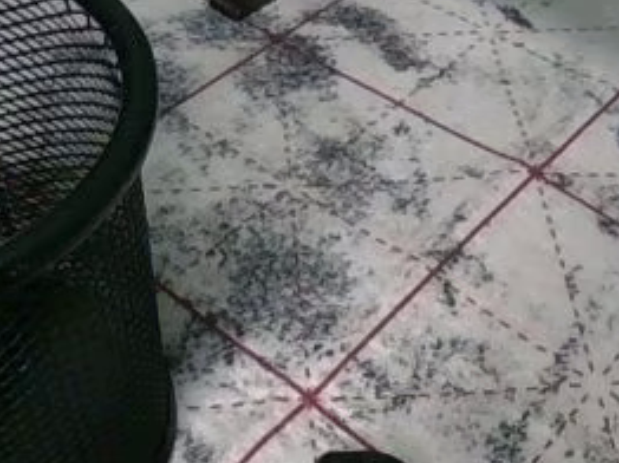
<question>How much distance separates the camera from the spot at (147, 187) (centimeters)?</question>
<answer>26.8</answer>
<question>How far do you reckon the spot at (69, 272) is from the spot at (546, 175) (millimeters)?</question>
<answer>178</answer>
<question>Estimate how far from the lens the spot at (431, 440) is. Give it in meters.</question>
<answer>0.214</answer>
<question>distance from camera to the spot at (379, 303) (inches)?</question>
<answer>9.5</answer>
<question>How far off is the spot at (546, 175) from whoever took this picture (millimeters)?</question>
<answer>276</answer>
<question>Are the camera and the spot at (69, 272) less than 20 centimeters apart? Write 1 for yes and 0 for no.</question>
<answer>1</answer>
